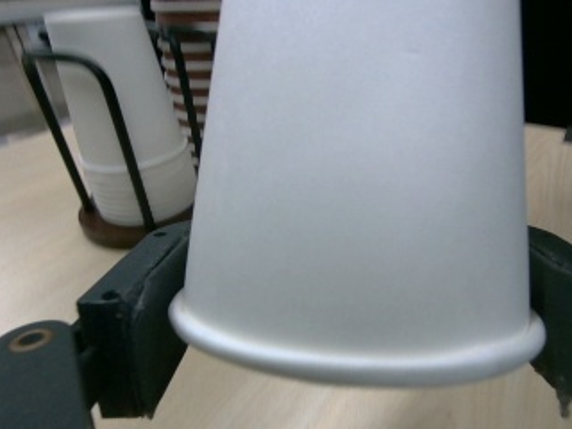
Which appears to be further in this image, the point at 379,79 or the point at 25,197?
the point at 25,197

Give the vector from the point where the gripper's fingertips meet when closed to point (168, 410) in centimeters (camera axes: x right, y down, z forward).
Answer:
(-7.1, 8.1, 6.6)

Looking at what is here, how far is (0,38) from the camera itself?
4.298 feet

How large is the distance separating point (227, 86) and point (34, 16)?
1.581m

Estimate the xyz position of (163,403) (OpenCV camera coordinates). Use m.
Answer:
(-0.056, 0.087, 0.182)

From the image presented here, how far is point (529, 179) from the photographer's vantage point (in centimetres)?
32.0

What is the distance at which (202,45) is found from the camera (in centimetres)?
29.7

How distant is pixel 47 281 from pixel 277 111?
0.847ft

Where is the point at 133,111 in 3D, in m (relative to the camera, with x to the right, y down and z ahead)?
(-0.095, -0.064, 0.249)

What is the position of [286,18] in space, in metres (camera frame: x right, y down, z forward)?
(0.000, -0.031, 0.061)

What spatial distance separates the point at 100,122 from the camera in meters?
0.248

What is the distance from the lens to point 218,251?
0.068m

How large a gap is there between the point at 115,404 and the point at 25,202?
13.55 inches

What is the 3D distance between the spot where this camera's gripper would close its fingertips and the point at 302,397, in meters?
0.101

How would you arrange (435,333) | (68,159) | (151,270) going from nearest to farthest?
(435,333)
(151,270)
(68,159)

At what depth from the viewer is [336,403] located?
17.4 cm

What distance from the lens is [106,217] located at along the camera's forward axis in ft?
0.950

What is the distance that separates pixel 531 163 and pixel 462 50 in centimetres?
34.6

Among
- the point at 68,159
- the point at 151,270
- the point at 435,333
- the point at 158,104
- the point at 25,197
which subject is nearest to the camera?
the point at 435,333

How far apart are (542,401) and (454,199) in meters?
0.162

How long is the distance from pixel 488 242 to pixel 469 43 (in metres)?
0.032

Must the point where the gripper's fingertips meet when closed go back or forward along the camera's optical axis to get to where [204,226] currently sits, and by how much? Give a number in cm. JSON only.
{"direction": "back", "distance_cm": 4.2}

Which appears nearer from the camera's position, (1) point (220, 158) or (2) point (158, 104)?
(1) point (220, 158)

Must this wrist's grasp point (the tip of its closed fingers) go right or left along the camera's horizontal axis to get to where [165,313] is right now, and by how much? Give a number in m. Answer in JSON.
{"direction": "left", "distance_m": 0.042}

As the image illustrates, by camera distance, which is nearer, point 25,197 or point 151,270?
point 151,270

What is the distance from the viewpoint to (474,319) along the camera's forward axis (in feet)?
0.193

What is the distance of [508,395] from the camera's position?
16.7 centimetres
